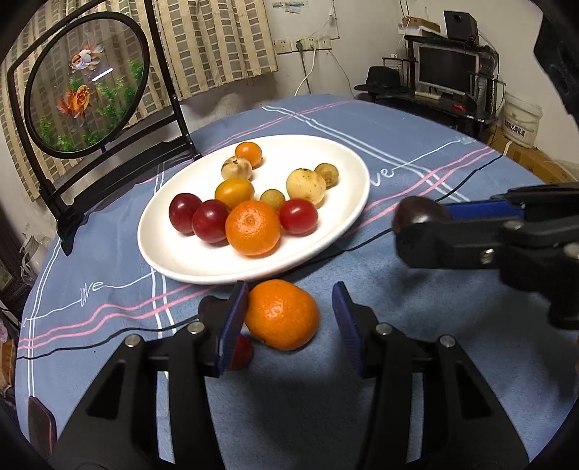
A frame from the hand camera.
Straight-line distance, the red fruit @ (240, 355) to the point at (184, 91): 1.000 m.
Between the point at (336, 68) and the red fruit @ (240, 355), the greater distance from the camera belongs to the point at (336, 68).
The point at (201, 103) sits 0.867 m from the camera.
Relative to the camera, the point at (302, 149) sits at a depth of 0.293 m.
